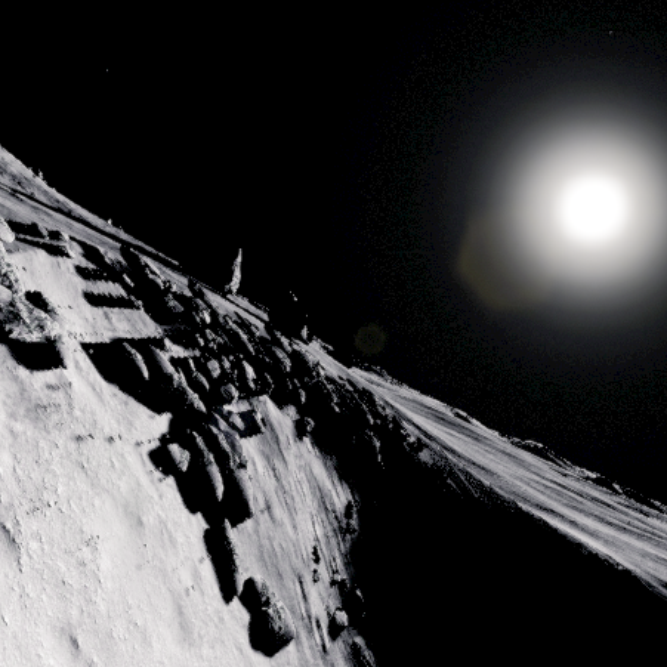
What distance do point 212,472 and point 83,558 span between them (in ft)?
17.5

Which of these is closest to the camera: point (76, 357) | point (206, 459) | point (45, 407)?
point (45, 407)

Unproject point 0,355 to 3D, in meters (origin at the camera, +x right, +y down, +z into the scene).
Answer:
(-5.68, 0.41, 7.75)

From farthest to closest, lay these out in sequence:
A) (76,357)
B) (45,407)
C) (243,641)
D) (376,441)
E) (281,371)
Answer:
(376,441) > (281,371) > (243,641) > (76,357) > (45,407)

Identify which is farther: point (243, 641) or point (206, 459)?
point (206, 459)

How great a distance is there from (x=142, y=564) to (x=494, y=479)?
7686cm

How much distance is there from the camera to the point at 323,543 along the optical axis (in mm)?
18499

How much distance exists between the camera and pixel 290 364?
24.9m

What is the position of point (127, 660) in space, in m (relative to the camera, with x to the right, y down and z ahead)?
(-3.28, 5.20, 6.91)

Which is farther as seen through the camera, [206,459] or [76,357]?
[206,459]

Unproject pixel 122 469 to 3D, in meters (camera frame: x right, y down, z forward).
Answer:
(-4.29, 2.77, 9.11)

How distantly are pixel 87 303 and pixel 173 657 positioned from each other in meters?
8.79

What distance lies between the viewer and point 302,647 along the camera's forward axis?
43.7 feet

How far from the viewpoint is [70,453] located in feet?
26.3

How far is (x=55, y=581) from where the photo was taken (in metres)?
6.29

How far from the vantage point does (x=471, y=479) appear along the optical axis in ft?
135

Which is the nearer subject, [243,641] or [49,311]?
[49,311]

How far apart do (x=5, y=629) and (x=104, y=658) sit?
6.20ft

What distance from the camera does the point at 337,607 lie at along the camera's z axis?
55.3ft

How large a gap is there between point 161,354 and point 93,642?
7904mm

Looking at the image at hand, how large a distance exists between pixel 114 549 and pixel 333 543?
13.2 meters

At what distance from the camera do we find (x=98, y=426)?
9.15 metres

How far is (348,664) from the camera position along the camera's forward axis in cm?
1578
